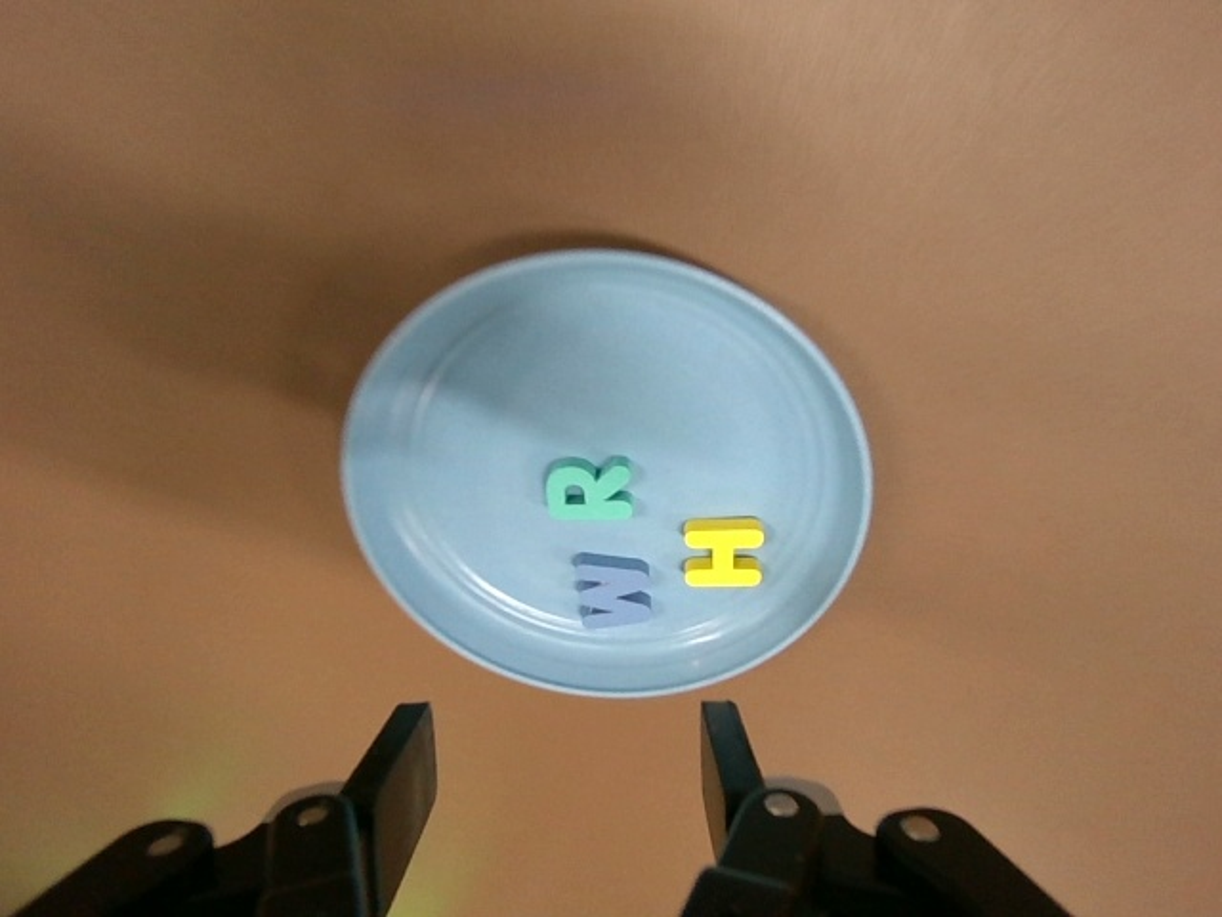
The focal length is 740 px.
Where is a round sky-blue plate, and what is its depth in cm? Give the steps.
Pixel: (596, 392)
Edges: (342, 473), (869, 473)
Apparent size = 869 - 342 = 527 px
Real size ~ 19.2 cm
Depth = focal length * real size / apparent size = 740 * 19.2 / 527 = 27.0 cm
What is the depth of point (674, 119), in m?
0.23
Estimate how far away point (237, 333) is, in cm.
27.7
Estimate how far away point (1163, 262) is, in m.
0.24
